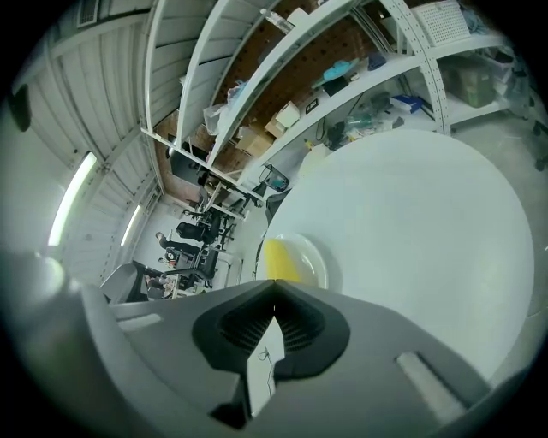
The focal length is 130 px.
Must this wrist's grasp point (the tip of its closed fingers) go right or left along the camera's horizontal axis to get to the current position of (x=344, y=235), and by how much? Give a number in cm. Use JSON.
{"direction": "right", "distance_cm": 11.4}

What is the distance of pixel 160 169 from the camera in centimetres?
257.3

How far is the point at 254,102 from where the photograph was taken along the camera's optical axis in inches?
41.91

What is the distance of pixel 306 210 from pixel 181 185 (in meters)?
3.948

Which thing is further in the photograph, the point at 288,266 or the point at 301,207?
the point at 301,207

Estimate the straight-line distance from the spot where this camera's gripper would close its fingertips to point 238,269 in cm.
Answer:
181.8

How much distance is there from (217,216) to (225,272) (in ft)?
3.668

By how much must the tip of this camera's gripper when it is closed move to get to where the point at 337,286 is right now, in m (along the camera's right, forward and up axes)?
(0.095, 0.056, -0.046)

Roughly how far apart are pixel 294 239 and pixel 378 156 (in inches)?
8.76

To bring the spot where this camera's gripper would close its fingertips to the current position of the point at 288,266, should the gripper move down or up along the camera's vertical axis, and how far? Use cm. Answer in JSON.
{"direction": "down", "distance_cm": 2.7}

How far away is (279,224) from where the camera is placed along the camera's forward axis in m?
0.331

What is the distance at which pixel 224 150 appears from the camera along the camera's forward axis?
1.771 meters

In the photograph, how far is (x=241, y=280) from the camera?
1559 mm

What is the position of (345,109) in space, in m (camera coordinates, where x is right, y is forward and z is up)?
(0.636, 0.909, 0.985)

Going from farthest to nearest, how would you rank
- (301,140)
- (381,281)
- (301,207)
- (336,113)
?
(301,140) > (336,113) > (301,207) > (381,281)

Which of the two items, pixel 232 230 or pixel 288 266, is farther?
pixel 232 230

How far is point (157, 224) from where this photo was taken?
10.999 feet

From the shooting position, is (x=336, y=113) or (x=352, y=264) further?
(x=336, y=113)

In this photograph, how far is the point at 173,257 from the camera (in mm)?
2142

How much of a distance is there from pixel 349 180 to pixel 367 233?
0.108m

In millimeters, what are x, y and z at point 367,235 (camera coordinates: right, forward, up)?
(129, 160, -27)

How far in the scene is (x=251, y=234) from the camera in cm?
184.9

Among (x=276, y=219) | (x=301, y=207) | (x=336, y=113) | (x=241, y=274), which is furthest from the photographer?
(x=241, y=274)

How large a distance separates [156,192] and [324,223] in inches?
200.47

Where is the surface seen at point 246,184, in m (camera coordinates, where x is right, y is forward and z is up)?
(-0.585, 2.439, 0.628)

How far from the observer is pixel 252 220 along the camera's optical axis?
79.85 inches

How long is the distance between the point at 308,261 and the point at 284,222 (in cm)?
12.3
